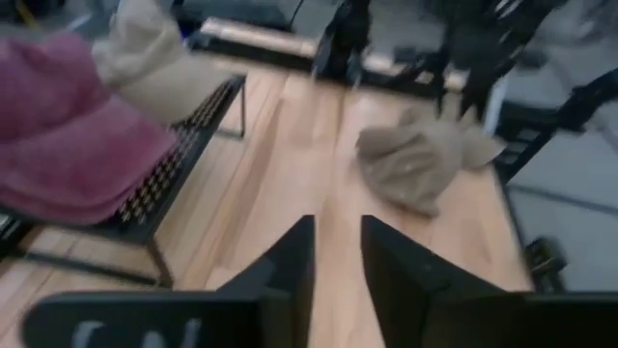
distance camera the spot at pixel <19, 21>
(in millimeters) It's about 2269 millimeters away.
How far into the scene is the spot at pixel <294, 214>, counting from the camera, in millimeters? It's 502 millimeters away.
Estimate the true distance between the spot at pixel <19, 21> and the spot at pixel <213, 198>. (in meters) About 2.899 meters, straight-line.
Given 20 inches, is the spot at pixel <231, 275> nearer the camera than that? yes
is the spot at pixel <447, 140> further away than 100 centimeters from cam no
